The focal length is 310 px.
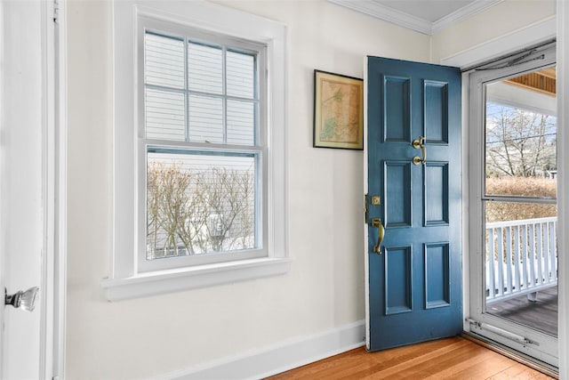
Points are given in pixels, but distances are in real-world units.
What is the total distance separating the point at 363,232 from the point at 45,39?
211cm

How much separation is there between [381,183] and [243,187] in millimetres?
983

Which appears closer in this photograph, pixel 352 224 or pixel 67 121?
pixel 67 121

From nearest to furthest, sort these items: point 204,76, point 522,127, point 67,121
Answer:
1. point 67,121
2. point 204,76
3. point 522,127

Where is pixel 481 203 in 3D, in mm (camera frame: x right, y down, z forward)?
(1566, 106, 2504)

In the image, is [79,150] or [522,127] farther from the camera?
[522,127]

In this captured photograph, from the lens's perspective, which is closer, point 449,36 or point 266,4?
point 266,4

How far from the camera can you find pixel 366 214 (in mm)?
2225

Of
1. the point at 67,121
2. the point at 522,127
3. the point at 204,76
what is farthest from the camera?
the point at 522,127

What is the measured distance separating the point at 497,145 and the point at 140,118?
98.4 inches

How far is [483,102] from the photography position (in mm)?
2479

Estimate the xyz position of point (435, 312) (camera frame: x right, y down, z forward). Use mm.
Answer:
(1142, 930, 2387)

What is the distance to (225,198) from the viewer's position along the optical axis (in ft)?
6.44

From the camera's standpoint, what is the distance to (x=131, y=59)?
1.63 metres

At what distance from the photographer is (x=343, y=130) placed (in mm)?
2277

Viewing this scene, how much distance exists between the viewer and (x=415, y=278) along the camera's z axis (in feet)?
7.63

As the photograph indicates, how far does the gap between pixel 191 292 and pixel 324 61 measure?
5.69 ft

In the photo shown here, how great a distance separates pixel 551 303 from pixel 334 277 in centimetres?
149

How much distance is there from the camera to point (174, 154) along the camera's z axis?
5.95ft

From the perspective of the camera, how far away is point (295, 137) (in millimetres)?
2115

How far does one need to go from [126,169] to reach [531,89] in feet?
8.81

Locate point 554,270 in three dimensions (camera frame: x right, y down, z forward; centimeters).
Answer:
(187, 56, 219)

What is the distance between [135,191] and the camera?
1.65 m
